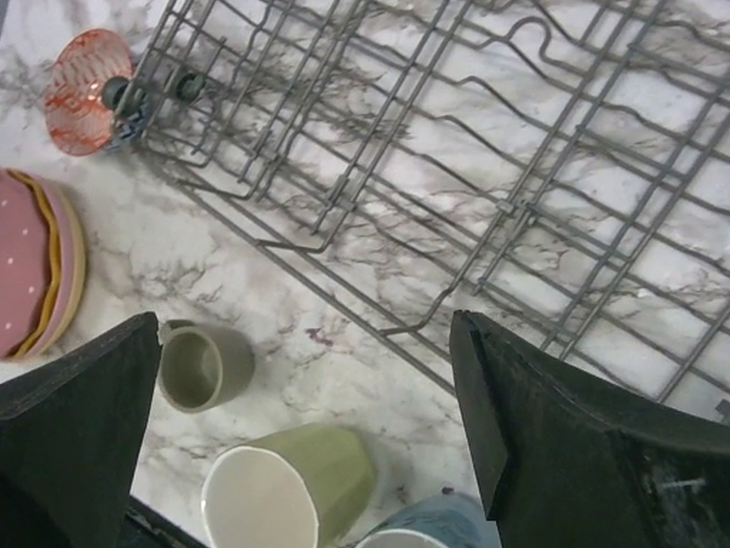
<question>Does steering the gripper right carry it away from the blue mug at (441, 543)? Return a boolean.</question>
<answer>False</answer>
<question>Does the gripper lie to the right of the dish rack at (504, 112) in the frame? Return a boolean.</question>
<answer>False</answer>
<question>Hey, if I nudge the gripper 10 cm forward, are the fingertips going to end up past the dish rack at (504, 112)? Return a boolean.</question>
<answer>False</answer>
